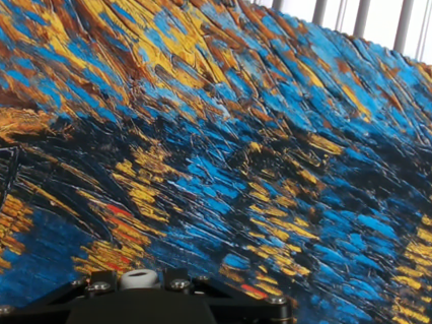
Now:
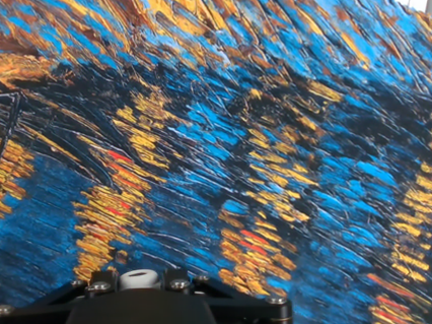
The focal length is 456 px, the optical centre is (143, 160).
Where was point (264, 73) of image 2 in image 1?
[264, 126]
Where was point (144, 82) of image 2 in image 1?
[144, 136]
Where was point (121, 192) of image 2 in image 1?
[121, 246]
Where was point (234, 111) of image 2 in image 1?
[234, 164]
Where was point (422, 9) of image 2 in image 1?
[427, 61]
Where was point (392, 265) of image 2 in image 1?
[393, 318]
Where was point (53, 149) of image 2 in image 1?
[52, 203]
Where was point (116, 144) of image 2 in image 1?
[115, 198]
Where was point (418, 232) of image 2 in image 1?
[418, 284]
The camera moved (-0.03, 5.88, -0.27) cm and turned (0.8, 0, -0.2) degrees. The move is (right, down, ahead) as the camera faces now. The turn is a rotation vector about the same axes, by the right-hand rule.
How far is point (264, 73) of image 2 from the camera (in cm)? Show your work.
Match in image 1: (264, 126)
Lens distortion: small
Corrected for the turn = (264, 126) rotated by (-0.8, 0, 0.2) degrees = (264, 133)
Parallax in y = 133 - 73 = 60 px
Pixels from centre = 133 - 160 = -27 px
Depth = (focal length · move down - pixels from centre · move ahead) / parallax = (456 · 5.88 - (-27) · (-0.27)) / 60 = (2681.28 - 7.29) / 60 = 2673.99 / 60 = 44.6 cm
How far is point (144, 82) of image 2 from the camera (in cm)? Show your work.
Match in image 1: (144, 136)
Lens distortion: small
Corrected for the turn = (144, 136) rotated by (-0.8, 0, 0.2) degrees = (144, 142)
Parallax in y = 142 - 82 = 60 px
Pixels from centre = 142 - 160 = -18 px
Depth = (focal length · move down - pixels from centre · move ahead) / parallax = (456 · 5.88 - (-18) · (-0.27)) / 60 = (2681.28 - 4.86) / 60 = 2676.42 / 60 = 44.6 cm
